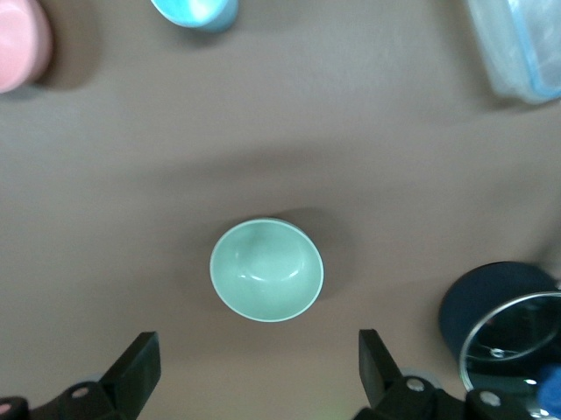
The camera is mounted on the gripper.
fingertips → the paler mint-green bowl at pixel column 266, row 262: 0.288 meters
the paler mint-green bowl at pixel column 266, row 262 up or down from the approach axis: Down
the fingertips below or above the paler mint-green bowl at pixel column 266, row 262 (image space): Below
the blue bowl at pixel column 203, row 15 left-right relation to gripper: Left
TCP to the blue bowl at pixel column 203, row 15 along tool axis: 0.221 meters
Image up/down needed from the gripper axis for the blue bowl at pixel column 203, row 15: Up
